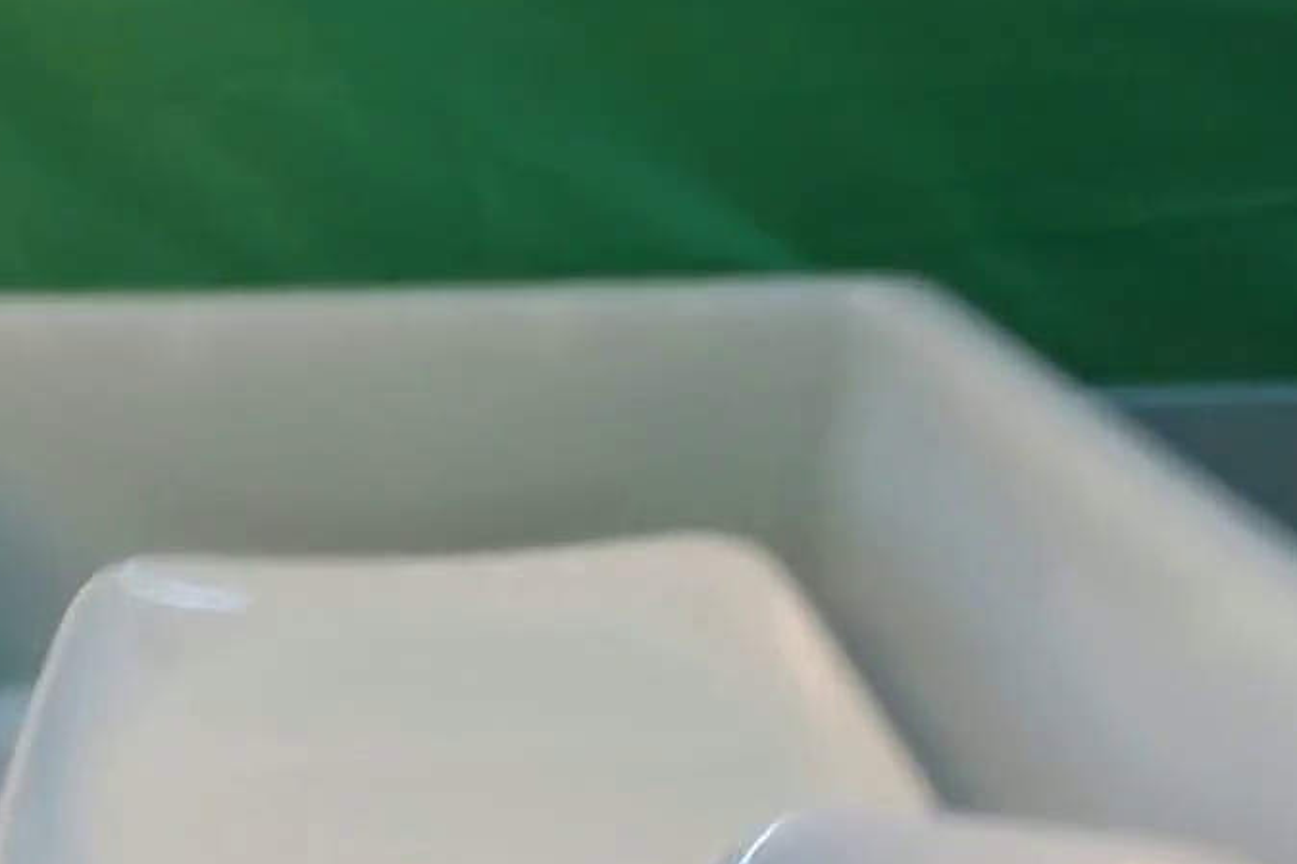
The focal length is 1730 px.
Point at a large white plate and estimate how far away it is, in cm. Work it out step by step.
Position in the image: (391, 770)
Edge pixels: (7, 785), (899, 746)
Size in pixels = sqrt((899 - 7)**2 + (785 - 746)**2) = 893 px
True size ~ 23.3 cm
Depth = focal length * true size / size in pixels = 1730 * 23.3 / 893 = 45.1 cm
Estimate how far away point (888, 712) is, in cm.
56.2
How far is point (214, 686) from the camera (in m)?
0.53
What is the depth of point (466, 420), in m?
0.59
